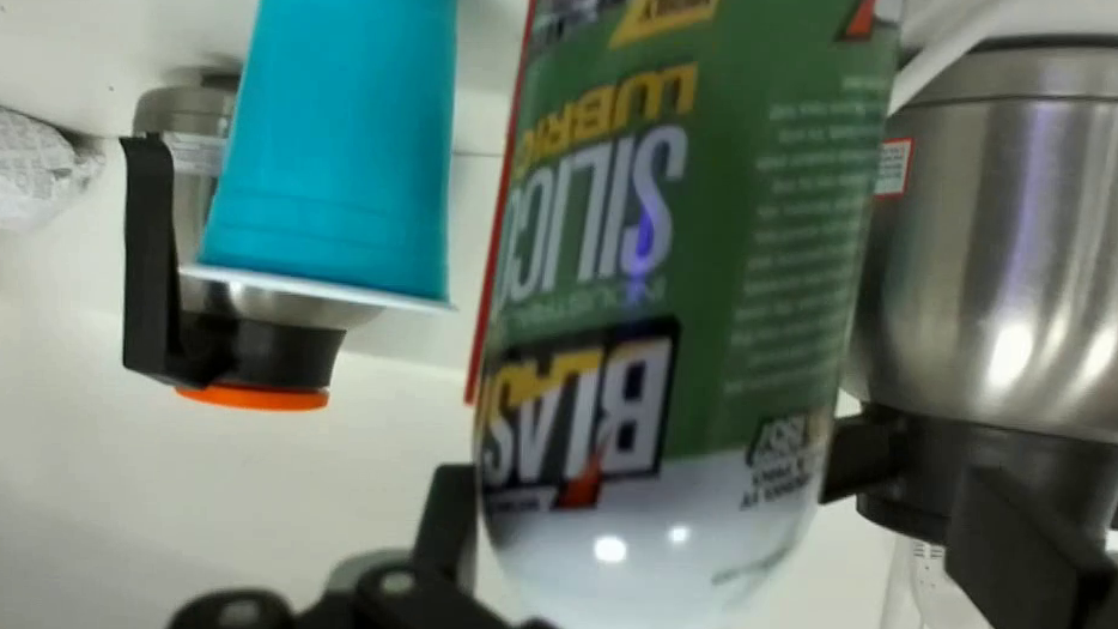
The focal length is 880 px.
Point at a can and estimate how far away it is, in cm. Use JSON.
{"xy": [708, 71], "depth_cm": 13.1}
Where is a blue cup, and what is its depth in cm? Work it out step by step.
Position in the image: (334, 179)
Edges: (234, 126), (451, 133)
Size in pixels = √((451 − 234)² + (133 − 126)²) = 217 px
Actual size ≈ 6.9 cm
Depth = focal length × actual size / size in pixels = 880 × 6.9 / 217 = 28.0 cm
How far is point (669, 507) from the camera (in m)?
0.134
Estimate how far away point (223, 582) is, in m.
0.691
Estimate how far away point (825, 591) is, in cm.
50.5
